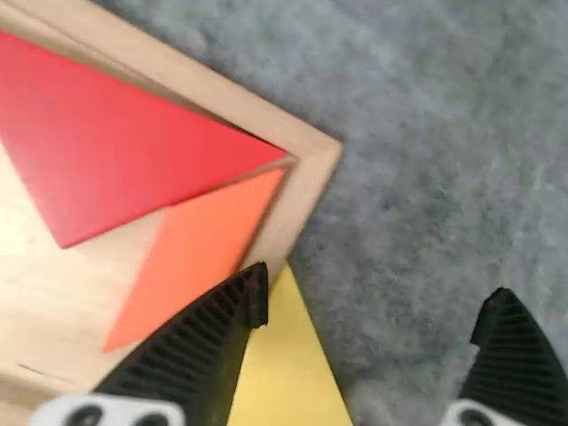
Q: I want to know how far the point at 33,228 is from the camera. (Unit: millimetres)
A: Roughly 117 mm.
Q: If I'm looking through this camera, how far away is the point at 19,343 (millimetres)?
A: The camera is 122 mm from the point at 19,343.
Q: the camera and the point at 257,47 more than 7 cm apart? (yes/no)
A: Yes
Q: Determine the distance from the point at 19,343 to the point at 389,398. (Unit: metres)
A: Straight line: 0.124 m.
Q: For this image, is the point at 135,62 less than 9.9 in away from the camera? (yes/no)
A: Yes
